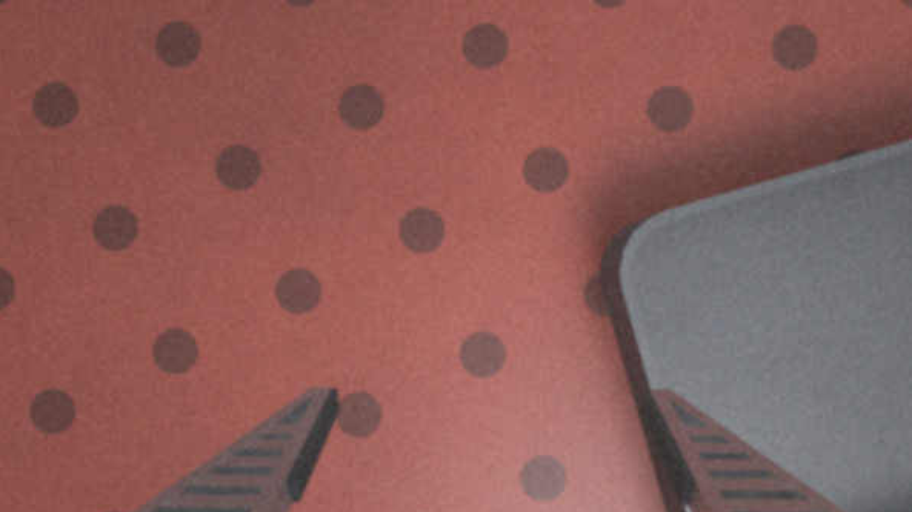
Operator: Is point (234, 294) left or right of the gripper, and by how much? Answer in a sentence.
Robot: Centering the tool tip on point (234, 294) calls for a sideways translation of 10.6 cm left.
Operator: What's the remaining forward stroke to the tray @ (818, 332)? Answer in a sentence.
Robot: The remaining forward travel before the fingers are even with the tray is 11.0 cm.
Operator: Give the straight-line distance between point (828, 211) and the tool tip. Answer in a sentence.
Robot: The gap from the gripper tips to point (828, 211) is around 18.8 cm.
